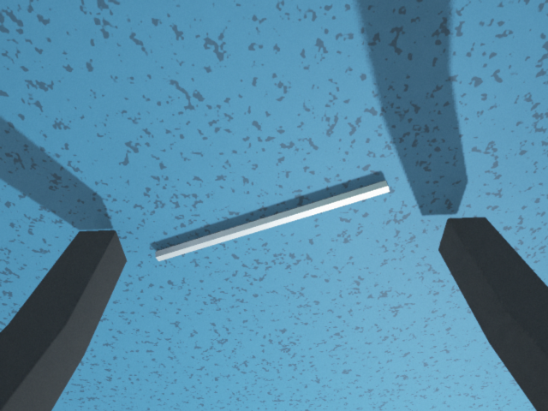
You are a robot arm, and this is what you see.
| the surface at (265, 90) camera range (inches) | 3.2 |
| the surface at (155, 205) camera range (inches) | 3.9 |
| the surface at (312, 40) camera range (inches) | 3.0 |
